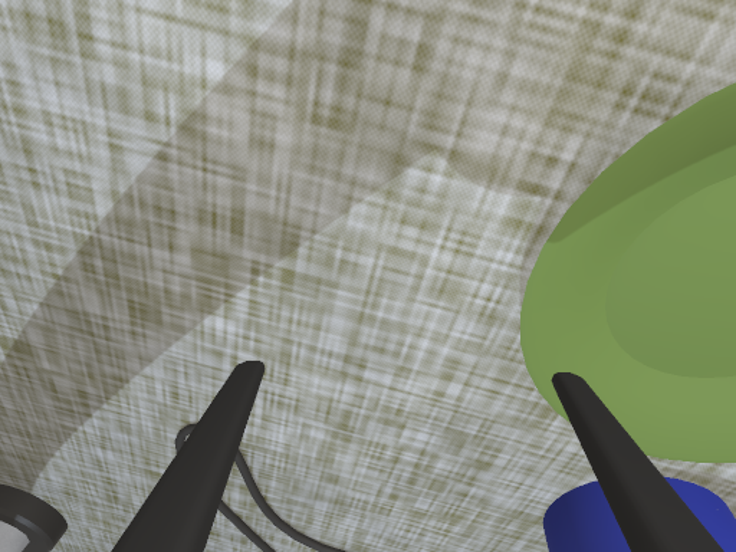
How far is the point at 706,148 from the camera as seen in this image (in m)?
0.125

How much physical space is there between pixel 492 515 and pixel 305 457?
0.137m

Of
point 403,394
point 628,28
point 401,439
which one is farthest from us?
point 401,439

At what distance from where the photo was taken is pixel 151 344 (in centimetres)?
22.9

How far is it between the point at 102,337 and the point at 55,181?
0.316 feet

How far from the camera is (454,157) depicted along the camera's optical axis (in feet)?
0.492

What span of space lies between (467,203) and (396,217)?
3.0 cm

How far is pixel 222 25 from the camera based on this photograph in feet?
0.453

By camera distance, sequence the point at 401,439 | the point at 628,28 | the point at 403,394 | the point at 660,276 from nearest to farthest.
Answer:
the point at 628,28 → the point at 660,276 → the point at 403,394 → the point at 401,439

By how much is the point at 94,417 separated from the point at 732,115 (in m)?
0.377

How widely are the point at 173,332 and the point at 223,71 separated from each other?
14.5cm

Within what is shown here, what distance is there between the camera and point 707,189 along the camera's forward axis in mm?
139

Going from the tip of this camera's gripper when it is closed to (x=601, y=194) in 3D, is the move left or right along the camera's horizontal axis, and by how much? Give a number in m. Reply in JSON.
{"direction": "right", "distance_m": 0.069}

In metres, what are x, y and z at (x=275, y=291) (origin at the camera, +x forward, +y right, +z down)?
(0.196, -0.047, 0.008)

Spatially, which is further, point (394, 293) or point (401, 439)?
point (401, 439)

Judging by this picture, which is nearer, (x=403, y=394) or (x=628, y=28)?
(x=628, y=28)

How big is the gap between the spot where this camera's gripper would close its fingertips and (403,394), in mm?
126

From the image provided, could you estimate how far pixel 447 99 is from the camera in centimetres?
14.0

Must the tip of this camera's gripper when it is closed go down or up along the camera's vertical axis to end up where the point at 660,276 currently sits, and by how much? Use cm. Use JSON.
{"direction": "up", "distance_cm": 2.5}

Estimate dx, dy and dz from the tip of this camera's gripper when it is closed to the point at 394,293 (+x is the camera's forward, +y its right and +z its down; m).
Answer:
(0.084, 0.002, -0.017)

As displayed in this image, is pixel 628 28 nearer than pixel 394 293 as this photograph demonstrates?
Yes

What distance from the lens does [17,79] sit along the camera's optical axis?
0.521ft

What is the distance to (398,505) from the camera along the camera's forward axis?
0.917ft

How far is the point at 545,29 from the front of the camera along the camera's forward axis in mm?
126

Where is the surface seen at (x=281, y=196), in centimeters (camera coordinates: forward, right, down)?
(16.9, -3.8, -3.5)

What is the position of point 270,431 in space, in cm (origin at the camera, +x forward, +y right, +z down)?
(25.6, -6.5, 10.4)

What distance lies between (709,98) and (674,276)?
75 mm
